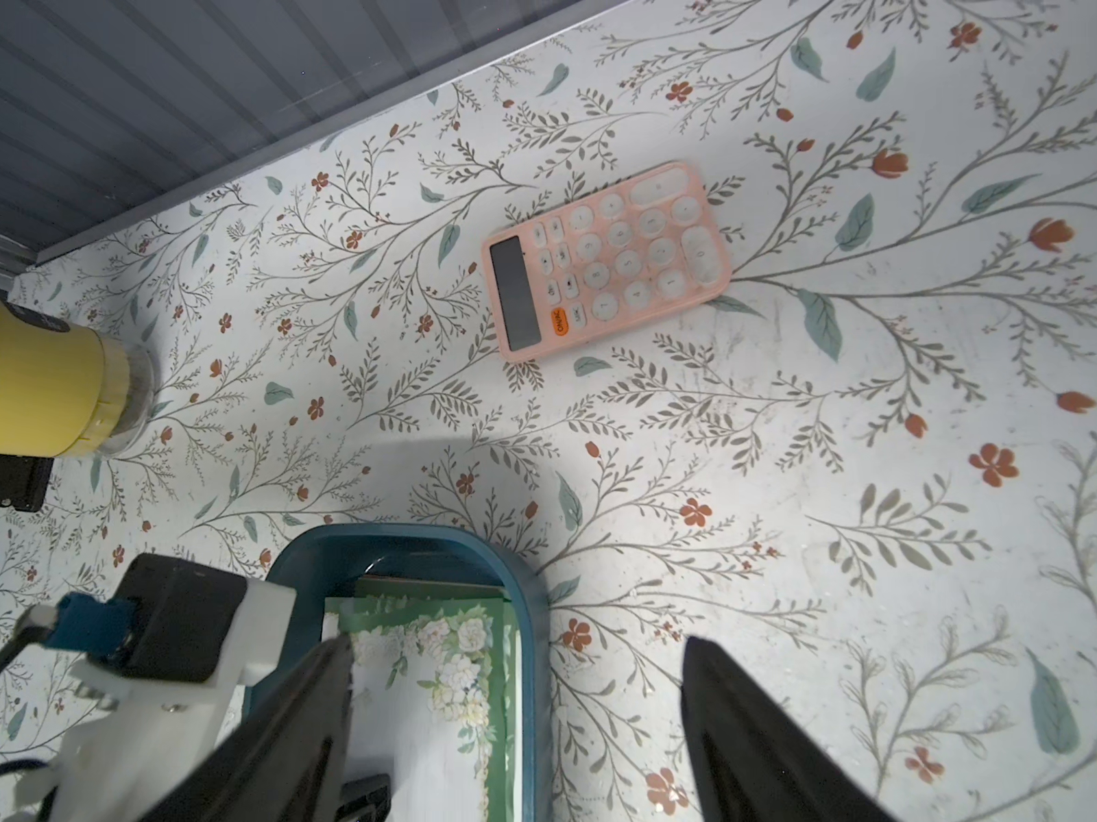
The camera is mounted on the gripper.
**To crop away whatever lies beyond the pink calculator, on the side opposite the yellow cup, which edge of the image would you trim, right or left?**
right

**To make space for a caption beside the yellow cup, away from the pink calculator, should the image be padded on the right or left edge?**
left

